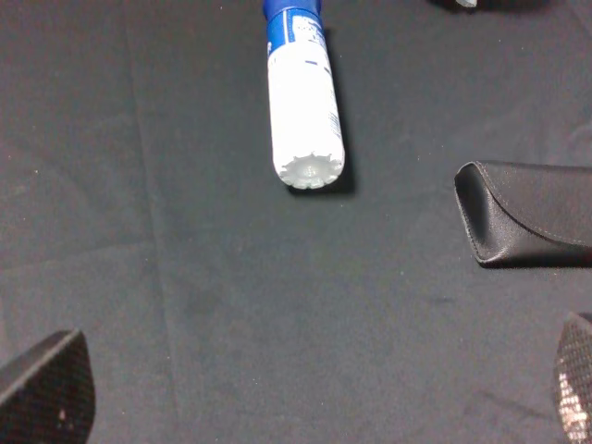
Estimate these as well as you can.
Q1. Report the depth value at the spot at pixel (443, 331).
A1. Approximately 37.1 cm.

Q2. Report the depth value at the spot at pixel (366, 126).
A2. Approximately 45.2 cm.

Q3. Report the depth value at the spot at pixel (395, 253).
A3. Approximately 39.7 cm.

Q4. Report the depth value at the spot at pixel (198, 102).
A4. Approximately 45.2 cm.

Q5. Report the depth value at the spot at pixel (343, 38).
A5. Approximately 49.8 cm.

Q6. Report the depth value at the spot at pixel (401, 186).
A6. Approximately 42.5 cm.

